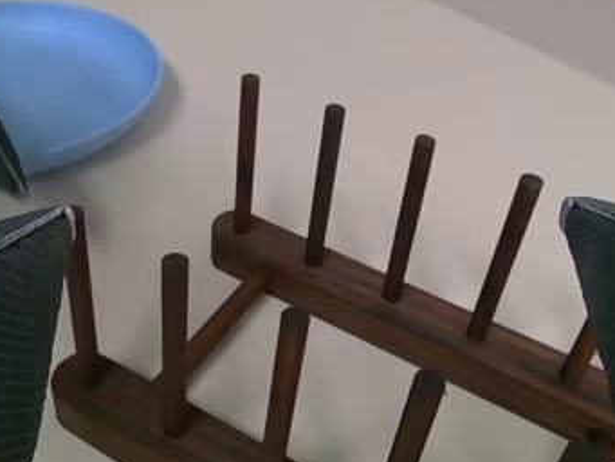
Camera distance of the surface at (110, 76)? 40.7 centimeters
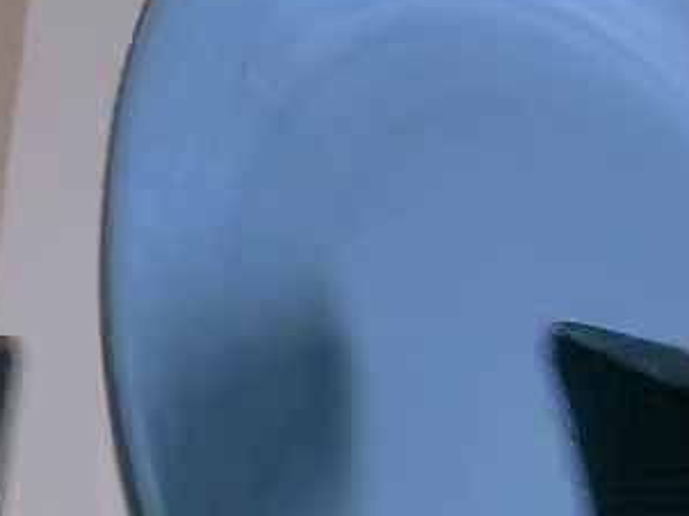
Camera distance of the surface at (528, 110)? 16.8 centimeters
